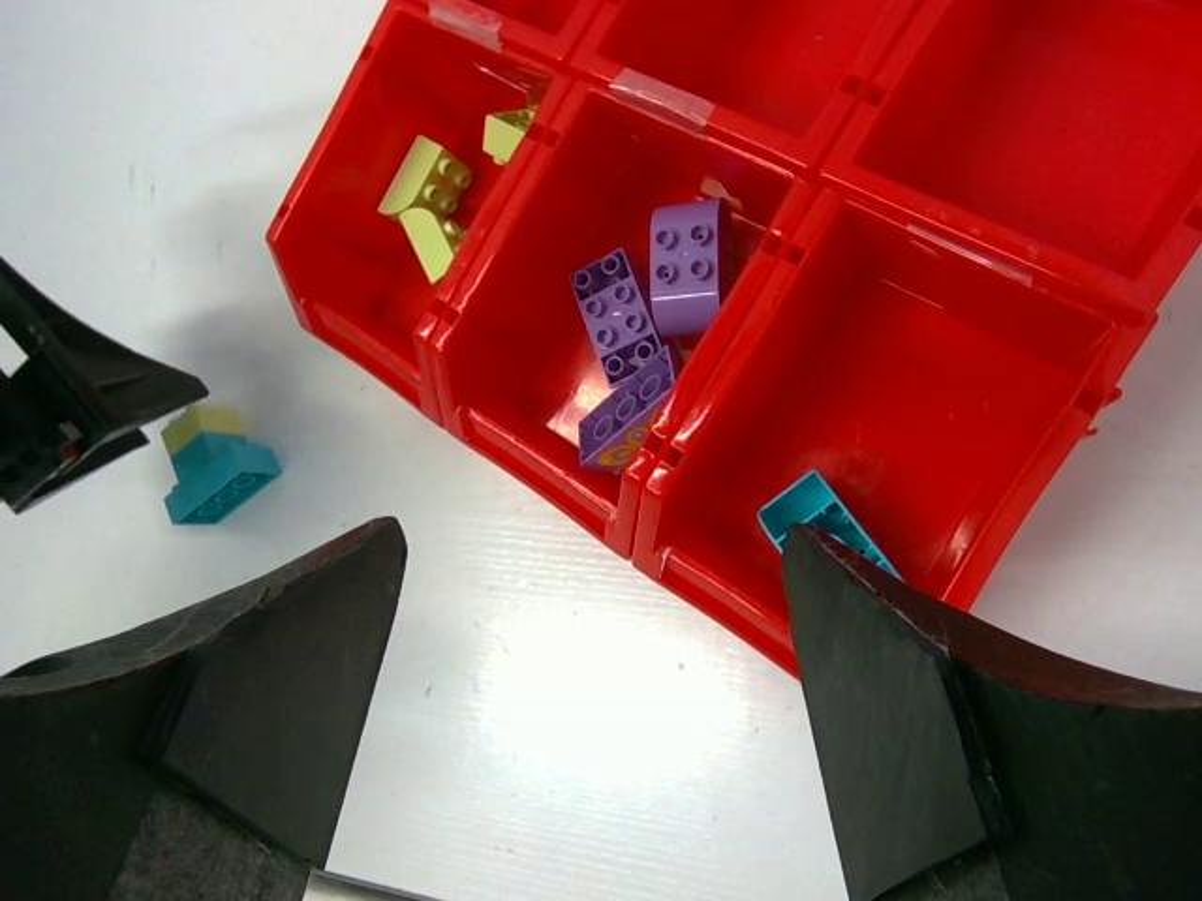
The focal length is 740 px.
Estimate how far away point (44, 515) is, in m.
0.54
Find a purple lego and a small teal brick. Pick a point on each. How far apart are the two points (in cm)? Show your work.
Purple lego: at (611, 301), depth ≈ 36.3 cm
Small teal brick: at (222, 470), depth ≈ 43.7 cm
Difference in the image plane ≈ 24.8 cm
Depth difference = 43.7 - 36.3 = 7.4 cm
Distance = sqrt(difference in the image plane^2 + depth difference^2) = sqrt(24.8^2 + 7.4^2) = 25.9 cm
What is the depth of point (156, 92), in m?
0.54
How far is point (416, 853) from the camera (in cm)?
40.1
